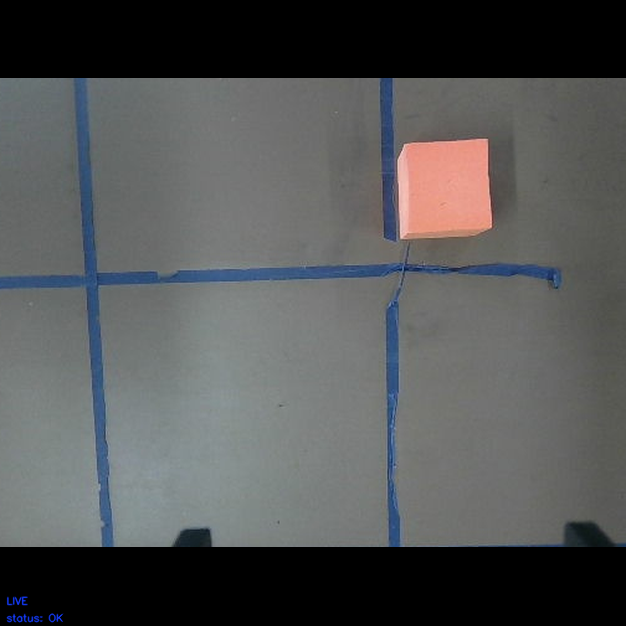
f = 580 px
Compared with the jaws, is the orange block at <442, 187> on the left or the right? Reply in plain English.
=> Relative to the gripper, the orange block at <442, 187> is on the right.
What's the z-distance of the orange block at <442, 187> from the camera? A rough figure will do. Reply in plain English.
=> By my estimate, the orange block at <442, 187> is 16 inches from the camera.
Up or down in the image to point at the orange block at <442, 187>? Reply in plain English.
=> Seen from the hand camera, aiming at the orange block at <442, 187> calls for a shift up.
